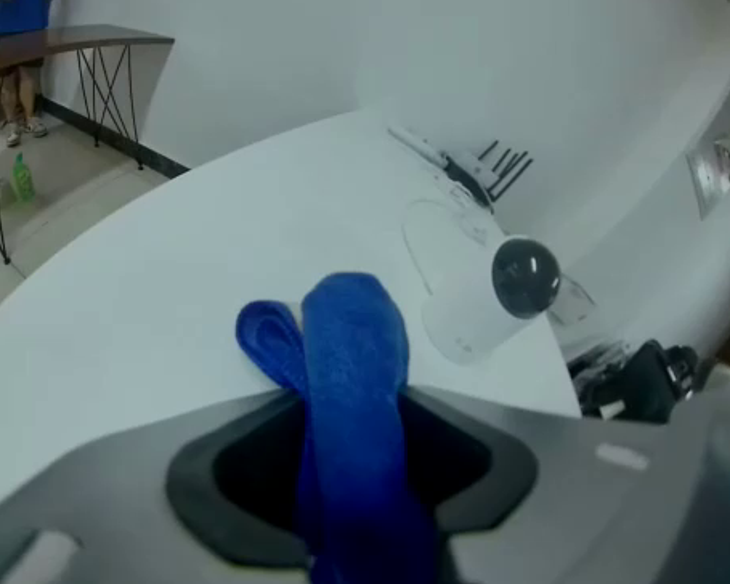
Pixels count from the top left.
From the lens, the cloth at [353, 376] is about 9.9 cm away.
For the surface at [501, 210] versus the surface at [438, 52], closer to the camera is the surface at [438, 52].
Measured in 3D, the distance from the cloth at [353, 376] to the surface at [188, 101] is 136.1 cm.
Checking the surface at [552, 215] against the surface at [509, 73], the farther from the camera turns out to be the surface at [552, 215].
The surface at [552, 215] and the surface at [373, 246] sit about 120.8 cm from each other.
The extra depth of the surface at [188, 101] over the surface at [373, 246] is 48.4 cm.
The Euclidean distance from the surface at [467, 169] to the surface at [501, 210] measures 43.8 cm.
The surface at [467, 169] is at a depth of 70.7 cm.
